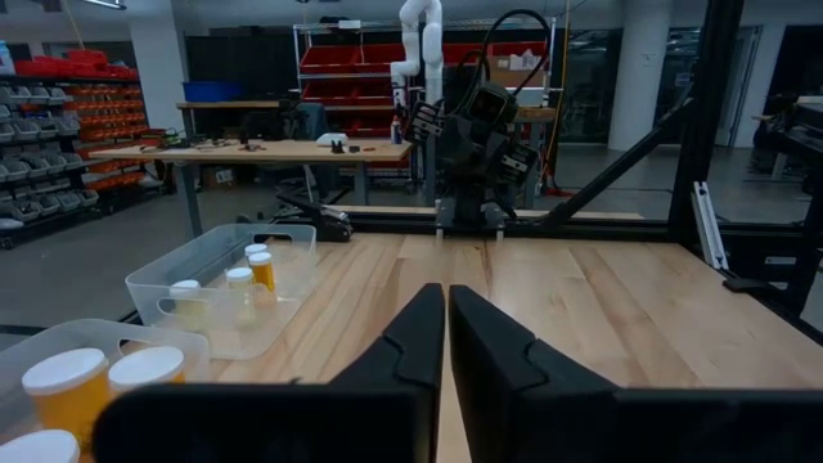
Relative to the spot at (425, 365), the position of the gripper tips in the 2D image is higher.
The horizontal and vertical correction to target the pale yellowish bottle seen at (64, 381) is 24.6 cm left and 13.2 cm down.
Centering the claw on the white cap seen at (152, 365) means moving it 19.6 cm left and 13.1 cm down.
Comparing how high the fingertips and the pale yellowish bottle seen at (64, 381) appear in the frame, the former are higher.
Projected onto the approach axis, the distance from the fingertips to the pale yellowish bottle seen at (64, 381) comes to 13.0 cm.
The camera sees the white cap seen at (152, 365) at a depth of 29.2 cm.
